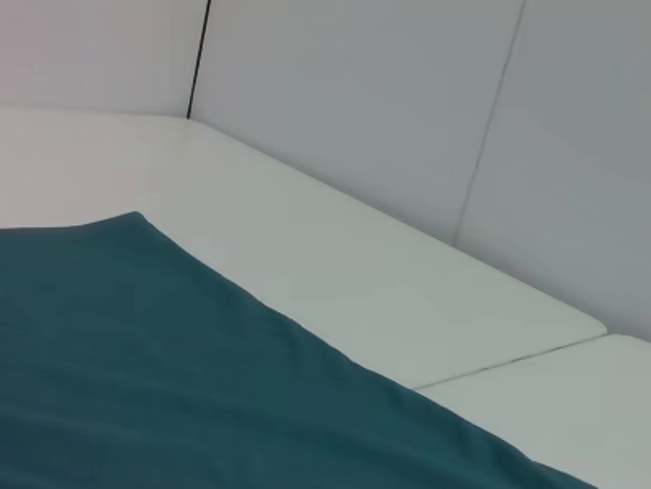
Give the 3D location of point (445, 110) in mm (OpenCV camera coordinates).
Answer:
(118, -132, 983)

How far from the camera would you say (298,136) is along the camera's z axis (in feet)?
3.62

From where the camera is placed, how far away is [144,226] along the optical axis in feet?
2.50

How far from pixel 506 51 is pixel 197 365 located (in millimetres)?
499

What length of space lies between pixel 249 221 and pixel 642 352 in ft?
1.16

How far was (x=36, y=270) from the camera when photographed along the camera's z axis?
650 mm

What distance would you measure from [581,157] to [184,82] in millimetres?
497

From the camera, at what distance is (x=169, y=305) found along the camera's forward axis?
0.65m

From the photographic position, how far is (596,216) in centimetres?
88.8

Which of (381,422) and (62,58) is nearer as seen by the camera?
(381,422)

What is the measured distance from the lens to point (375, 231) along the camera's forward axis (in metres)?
0.95

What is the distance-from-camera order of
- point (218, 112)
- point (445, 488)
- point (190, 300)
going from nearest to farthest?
point (445, 488) → point (190, 300) → point (218, 112)

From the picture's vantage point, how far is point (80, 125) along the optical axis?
1038mm

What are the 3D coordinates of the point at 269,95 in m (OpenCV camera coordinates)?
(-0.062, -0.165, 1.124)

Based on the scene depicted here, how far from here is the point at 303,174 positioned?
3.609 ft

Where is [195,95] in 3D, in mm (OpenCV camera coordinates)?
(-151, -173, 1194)

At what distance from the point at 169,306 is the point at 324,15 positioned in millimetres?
514

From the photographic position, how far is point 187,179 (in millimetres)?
954

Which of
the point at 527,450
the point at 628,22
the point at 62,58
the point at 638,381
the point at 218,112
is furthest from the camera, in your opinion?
the point at 218,112

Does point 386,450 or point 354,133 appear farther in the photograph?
point 354,133

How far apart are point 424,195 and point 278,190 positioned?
14.6 centimetres

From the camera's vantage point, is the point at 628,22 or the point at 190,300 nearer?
the point at 190,300

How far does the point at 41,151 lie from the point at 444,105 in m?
0.38
